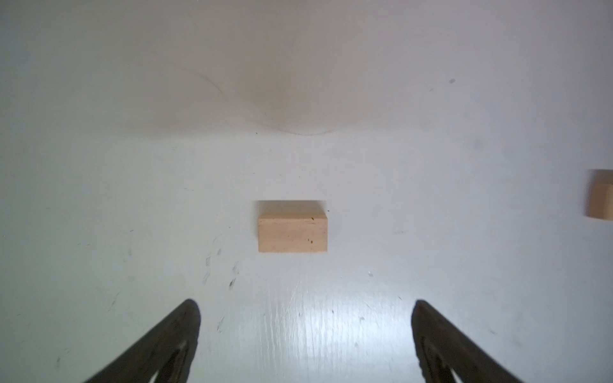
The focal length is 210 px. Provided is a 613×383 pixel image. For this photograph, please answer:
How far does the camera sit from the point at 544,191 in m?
0.191

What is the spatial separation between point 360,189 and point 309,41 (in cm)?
12.4

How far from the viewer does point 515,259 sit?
0.196 meters

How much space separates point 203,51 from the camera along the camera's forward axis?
0.178 meters

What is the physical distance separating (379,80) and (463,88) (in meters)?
0.072

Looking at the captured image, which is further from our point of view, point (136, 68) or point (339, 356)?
point (339, 356)

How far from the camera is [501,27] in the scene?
17.7 cm

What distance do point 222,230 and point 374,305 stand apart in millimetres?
153

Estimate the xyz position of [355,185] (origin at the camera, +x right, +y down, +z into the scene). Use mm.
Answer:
(44, -5, 188)

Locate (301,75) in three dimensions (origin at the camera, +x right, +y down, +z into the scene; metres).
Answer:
(-0.003, -0.091, 0.180)

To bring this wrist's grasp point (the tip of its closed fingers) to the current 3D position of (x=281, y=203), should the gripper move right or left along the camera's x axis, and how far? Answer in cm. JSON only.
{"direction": "left", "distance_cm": 2.1}

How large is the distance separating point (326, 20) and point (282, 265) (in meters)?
0.200

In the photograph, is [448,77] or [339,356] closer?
[448,77]

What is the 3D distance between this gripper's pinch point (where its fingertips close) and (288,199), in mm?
104

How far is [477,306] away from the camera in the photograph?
0.200 meters

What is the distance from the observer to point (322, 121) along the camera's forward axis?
7.21 inches

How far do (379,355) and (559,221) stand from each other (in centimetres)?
20.1

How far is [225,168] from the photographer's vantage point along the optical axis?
0.186 meters

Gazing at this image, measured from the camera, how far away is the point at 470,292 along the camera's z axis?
0.199 metres

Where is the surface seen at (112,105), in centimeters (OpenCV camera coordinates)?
(-16.4, -6.8, 18.1)

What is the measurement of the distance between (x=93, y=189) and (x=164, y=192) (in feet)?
0.205

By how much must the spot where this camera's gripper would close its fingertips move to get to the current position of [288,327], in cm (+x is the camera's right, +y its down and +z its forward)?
(-1.6, 6.9, 10.4)

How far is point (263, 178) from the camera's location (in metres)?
0.187

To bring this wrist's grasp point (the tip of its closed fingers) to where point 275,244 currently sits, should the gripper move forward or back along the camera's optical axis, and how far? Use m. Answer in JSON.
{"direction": "forward", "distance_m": 0.084}
